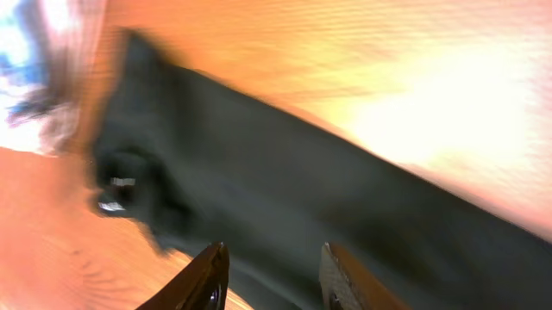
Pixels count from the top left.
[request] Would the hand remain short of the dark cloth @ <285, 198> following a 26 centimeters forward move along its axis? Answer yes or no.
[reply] no
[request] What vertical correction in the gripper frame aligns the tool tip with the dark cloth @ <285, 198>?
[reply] down: 6.1 centimeters
